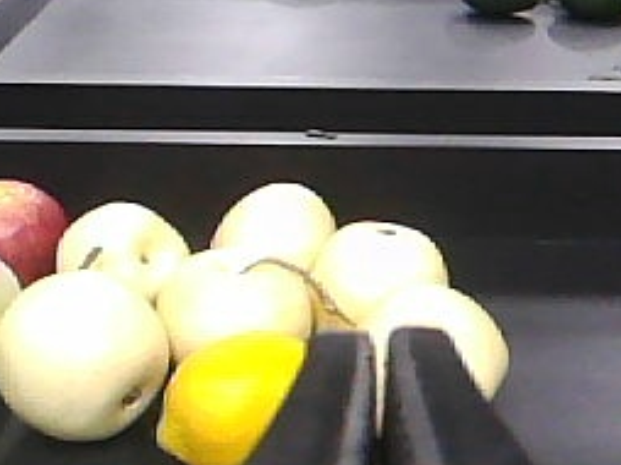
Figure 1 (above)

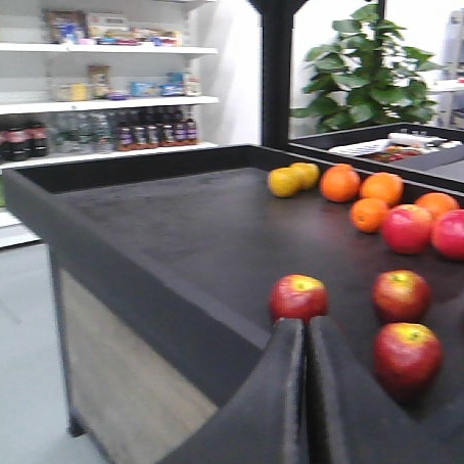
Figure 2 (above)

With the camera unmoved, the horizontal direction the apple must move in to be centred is left.
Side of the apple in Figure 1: left.
